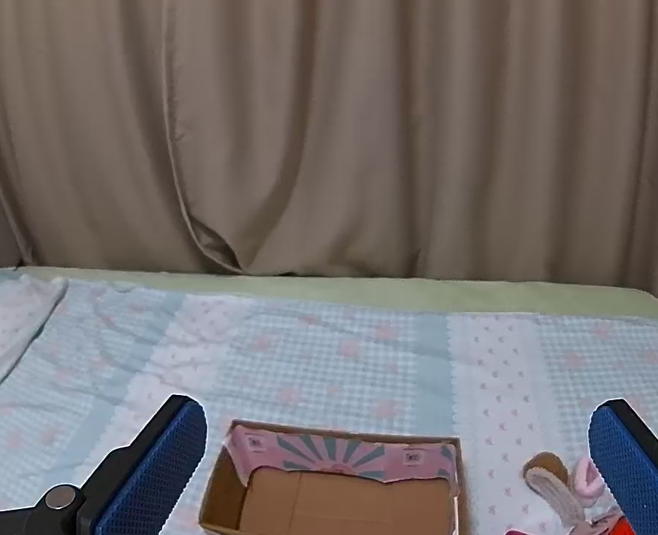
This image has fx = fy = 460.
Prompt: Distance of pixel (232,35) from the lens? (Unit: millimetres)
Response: 826 millimetres

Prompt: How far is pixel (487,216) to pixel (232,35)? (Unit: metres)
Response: 0.685 metres

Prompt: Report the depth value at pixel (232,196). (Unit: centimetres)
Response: 99.8 centimetres

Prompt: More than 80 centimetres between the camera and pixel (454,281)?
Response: yes

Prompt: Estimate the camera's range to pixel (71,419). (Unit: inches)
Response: 31.1 inches

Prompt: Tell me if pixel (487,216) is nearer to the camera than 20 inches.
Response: no

